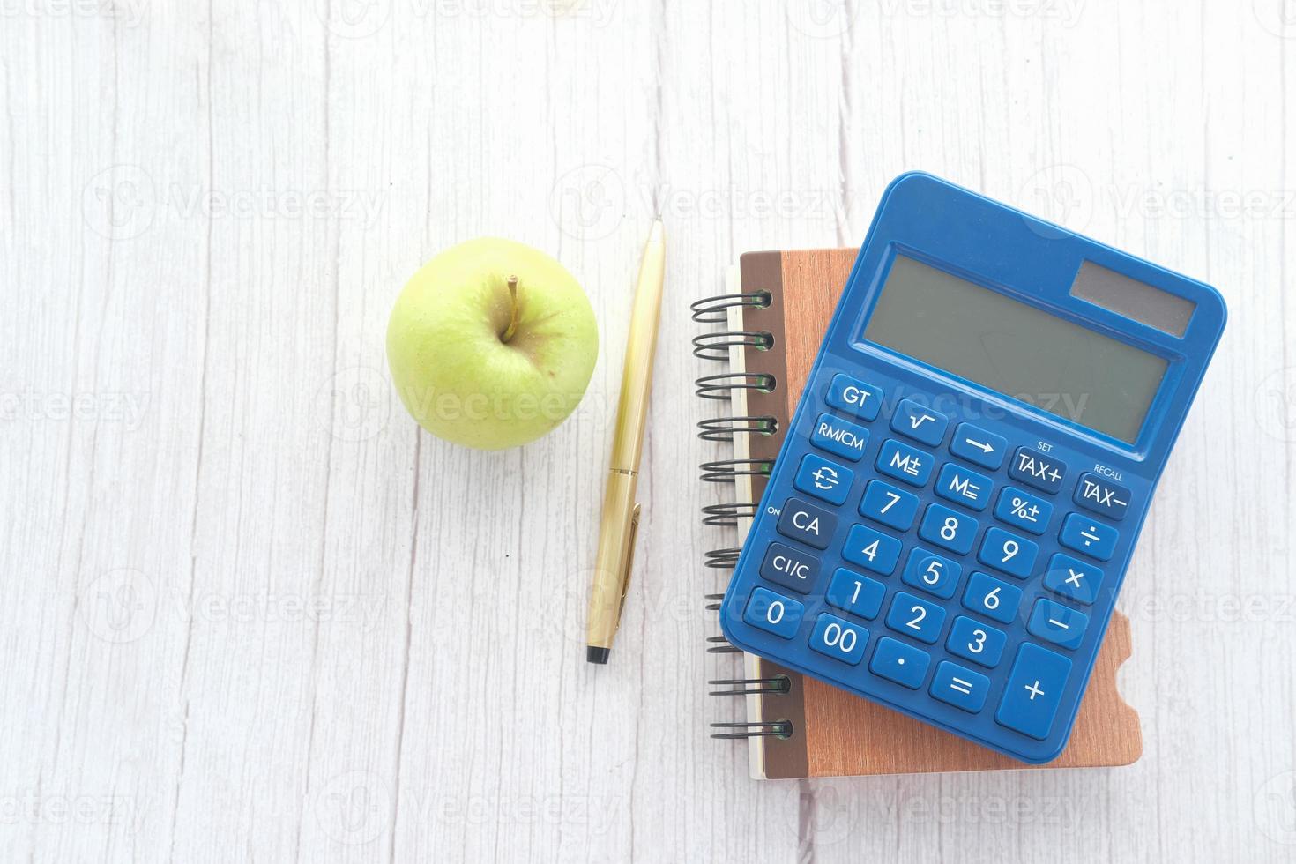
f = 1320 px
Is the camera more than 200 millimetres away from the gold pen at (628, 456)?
yes
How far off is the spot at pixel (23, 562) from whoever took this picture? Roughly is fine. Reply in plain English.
By my estimate, the spot at pixel (23, 562) is 442 millimetres from the camera.
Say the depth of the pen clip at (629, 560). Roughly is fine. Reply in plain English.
The pen clip at (629, 560) is at a depth of 435 millimetres.
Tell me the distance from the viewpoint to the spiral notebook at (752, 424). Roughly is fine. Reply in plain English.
Looking through the camera, the spiral notebook at (752, 424) is about 428 millimetres away.
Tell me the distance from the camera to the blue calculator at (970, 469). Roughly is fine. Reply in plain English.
The z-distance from the camera to the blue calculator at (970, 469) is 398 millimetres.
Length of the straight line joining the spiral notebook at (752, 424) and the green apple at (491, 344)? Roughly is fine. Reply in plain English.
The straight-line distance between the spiral notebook at (752, 424) and the green apple at (491, 344) is 90 millimetres.
